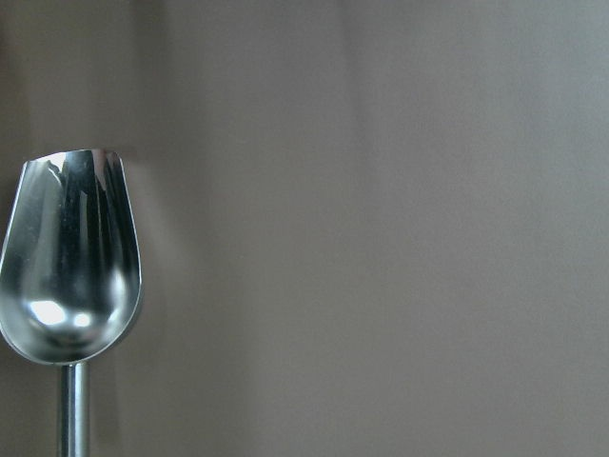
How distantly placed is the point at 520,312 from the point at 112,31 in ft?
1.177

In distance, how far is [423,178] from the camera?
316mm

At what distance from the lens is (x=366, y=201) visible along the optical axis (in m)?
0.317

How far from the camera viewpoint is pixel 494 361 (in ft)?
1.031

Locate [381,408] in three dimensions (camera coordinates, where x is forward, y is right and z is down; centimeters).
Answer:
(31.7, 5.4, 13.1)

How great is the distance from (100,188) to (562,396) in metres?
0.360

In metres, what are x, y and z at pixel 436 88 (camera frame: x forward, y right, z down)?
(0.315, 0.094, -0.100)

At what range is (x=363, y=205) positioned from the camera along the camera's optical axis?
0.317 m

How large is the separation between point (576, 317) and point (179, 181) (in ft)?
0.988

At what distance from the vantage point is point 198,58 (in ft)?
1.052

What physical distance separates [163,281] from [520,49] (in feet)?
1.005

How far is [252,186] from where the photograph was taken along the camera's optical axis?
1.048ft

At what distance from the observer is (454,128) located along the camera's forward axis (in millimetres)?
315

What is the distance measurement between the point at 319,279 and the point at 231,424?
0.123 meters

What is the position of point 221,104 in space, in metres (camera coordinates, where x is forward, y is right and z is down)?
(0.320, -0.061, -0.089)

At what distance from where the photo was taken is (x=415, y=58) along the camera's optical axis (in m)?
0.316

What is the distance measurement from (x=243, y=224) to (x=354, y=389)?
144 mm

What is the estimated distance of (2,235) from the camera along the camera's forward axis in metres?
0.325
